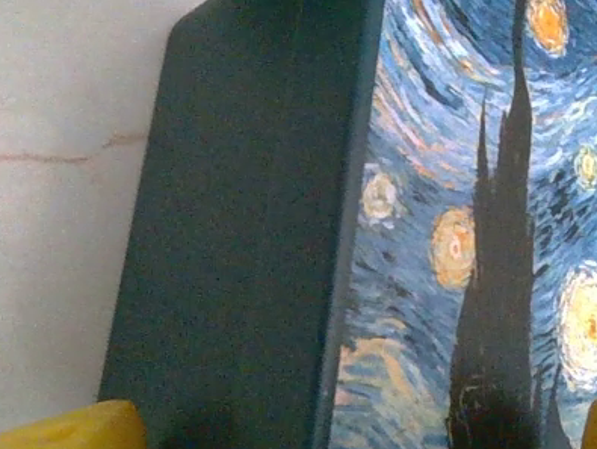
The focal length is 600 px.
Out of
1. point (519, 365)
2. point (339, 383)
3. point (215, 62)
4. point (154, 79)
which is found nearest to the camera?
point (339, 383)

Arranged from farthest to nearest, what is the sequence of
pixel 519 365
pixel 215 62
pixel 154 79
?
pixel 154 79 > pixel 215 62 > pixel 519 365

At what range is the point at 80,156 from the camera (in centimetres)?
12.6

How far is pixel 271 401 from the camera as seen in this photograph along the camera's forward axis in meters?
0.07

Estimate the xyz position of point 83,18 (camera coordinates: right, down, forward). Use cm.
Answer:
(-4.5, -4.3, 12.8)

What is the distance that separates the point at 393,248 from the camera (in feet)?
0.24

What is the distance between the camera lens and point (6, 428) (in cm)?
11.6

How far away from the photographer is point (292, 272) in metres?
0.08

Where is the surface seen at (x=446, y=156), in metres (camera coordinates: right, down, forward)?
(0.021, -0.009, 0.081)

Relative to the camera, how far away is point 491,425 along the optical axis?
0.279 feet

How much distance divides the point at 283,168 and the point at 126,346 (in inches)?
2.19

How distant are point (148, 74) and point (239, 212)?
59 millimetres

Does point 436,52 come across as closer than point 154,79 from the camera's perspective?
Yes

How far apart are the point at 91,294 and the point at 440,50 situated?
0.281 ft

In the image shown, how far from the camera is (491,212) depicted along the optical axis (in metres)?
0.09

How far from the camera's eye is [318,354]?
6.9 cm

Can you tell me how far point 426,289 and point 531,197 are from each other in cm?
2.9

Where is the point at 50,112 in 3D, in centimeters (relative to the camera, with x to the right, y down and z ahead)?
(-4.9, -2.2, 12.3)

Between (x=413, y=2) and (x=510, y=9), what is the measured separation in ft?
0.07

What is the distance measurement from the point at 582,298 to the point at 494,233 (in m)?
0.03

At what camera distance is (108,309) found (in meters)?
0.13

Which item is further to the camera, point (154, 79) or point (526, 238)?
point (154, 79)

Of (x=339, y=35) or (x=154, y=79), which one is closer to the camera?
(x=339, y=35)
